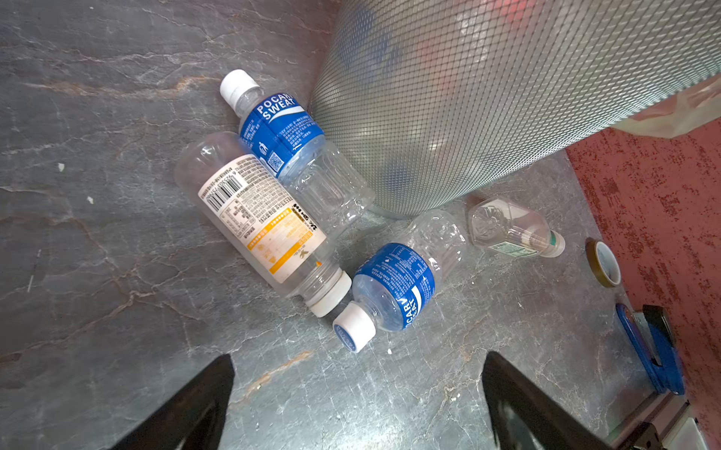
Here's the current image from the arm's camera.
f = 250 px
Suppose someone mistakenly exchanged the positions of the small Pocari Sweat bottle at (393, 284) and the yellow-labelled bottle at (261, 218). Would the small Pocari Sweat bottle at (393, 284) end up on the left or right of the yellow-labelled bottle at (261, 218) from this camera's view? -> left
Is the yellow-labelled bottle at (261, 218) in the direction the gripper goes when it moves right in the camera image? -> no
